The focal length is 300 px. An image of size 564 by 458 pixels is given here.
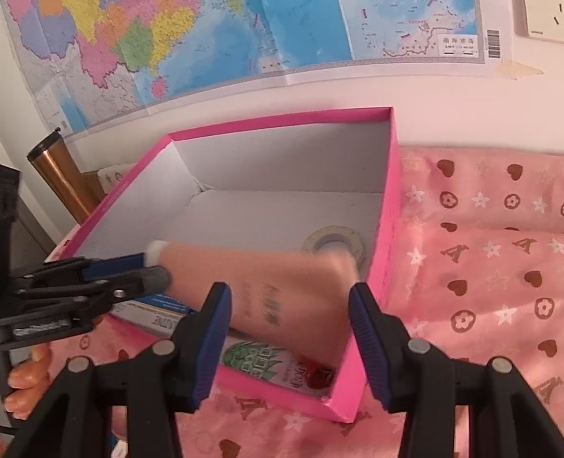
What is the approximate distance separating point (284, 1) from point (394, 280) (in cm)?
28.5

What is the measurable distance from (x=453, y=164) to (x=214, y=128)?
26.8cm

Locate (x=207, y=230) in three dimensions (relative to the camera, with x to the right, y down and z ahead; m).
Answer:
(-0.093, 0.002, 0.365)

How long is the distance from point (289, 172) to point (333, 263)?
22.6 cm

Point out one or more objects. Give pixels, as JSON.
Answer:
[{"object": "tube", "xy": [261, 285]}]

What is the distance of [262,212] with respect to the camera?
0.357 meters

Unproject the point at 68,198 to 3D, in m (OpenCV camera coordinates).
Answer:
(-0.412, -0.054, 0.461)

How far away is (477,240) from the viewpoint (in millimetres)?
243

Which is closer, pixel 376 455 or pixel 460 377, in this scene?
pixel 460 377

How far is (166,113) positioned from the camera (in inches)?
15.52

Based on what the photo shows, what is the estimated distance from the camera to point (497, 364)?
0.202ft

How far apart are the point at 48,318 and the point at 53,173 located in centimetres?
45.5

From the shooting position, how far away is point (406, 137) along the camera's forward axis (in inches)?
11.41

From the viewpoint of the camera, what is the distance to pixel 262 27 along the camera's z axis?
10.10 inches

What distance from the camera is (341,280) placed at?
0.127 metres

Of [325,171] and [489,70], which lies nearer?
[489,70]

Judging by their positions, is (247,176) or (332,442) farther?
(247,176)

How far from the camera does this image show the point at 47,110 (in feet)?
1.717
